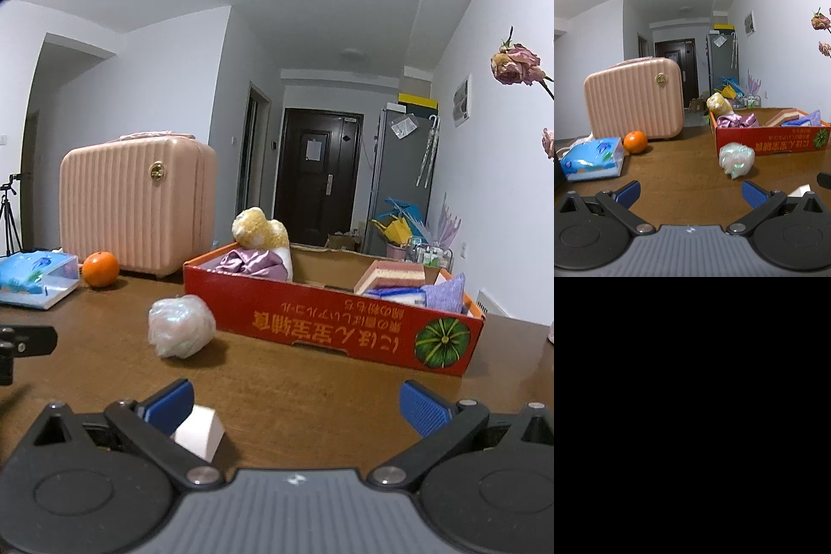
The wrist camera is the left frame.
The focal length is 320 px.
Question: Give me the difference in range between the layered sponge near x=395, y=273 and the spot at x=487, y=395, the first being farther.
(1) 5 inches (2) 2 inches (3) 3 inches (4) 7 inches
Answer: 1

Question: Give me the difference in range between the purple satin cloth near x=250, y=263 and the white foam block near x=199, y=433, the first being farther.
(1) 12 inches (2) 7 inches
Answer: 2

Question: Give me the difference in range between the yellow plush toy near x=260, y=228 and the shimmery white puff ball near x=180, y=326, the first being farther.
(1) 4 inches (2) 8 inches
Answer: 2

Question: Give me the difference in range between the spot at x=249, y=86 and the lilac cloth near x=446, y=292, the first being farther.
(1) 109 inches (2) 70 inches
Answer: 1

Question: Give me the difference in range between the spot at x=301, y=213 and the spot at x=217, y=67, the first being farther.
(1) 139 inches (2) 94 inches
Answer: 2

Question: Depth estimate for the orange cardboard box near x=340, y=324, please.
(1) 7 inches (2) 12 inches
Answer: 2

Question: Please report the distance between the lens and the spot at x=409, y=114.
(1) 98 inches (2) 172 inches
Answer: 1

